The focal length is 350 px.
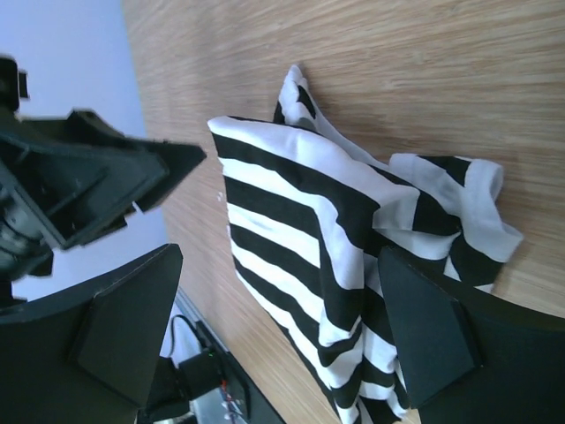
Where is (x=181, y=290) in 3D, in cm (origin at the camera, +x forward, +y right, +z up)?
(72.0, -21.4, -16.4)

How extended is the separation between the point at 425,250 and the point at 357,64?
10.6cm

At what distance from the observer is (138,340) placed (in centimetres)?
10.7

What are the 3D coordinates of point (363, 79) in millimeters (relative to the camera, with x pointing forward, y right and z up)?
(188, 43, 73)

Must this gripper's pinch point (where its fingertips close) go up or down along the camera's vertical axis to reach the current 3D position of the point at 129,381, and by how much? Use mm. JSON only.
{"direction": "down", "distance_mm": 32}

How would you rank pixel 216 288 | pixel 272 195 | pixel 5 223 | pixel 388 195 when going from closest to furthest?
pixel 388 195
pixel 272 195
pixel 5 223
pixel 216 288

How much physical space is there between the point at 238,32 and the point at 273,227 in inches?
6.68

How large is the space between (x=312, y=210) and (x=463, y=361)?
12.5 centimetres

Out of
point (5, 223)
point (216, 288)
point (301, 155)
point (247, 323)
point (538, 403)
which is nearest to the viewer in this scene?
point (538, 403)

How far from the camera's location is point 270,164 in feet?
0.667

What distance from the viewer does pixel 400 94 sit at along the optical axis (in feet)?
0.561

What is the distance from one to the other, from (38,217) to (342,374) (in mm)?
203

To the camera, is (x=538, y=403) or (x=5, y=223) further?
(x=5, y=223)

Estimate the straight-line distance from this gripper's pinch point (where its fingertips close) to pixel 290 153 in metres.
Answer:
0.064

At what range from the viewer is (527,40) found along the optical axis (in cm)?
12.2

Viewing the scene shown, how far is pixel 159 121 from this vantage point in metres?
0.551

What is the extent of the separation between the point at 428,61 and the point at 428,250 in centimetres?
8.5

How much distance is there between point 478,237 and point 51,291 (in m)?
0.798

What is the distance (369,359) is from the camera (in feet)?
0.660

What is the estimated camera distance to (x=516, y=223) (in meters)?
0.140

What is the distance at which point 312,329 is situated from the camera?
22.7cm

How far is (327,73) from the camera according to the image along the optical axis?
210mm

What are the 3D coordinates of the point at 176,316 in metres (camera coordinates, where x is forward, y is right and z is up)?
(0.776, -0.243, -0.237)

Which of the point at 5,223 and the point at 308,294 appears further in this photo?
the point at 5,223

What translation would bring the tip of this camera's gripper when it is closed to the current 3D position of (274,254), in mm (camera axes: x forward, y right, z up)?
(94, -4, -12)

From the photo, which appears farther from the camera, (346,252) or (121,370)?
(346,252)

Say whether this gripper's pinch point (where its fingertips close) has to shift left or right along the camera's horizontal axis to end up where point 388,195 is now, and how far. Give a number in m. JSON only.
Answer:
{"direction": "right", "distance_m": 0.048}
